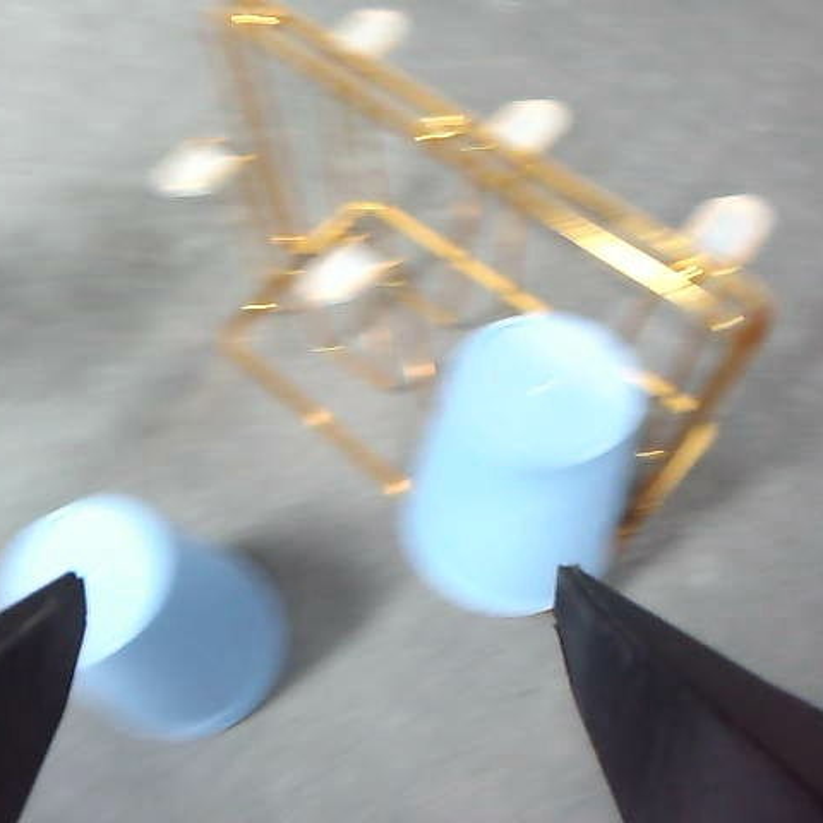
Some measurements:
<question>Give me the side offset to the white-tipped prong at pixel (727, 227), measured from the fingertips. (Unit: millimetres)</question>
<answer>right: 131</answer>
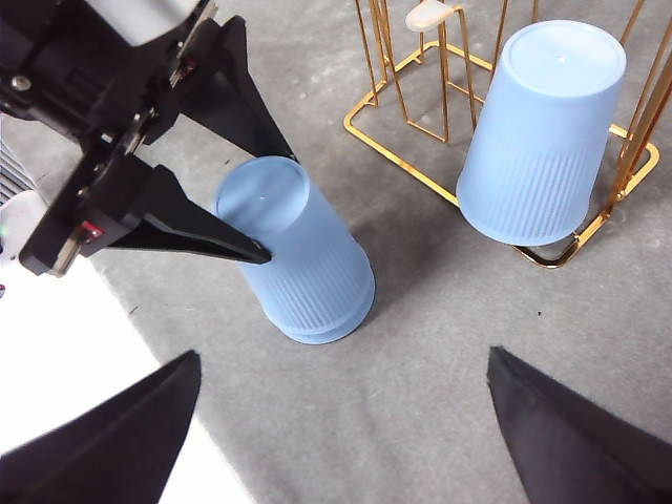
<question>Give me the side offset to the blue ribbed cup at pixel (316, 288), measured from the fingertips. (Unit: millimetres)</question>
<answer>left: 17</answer>
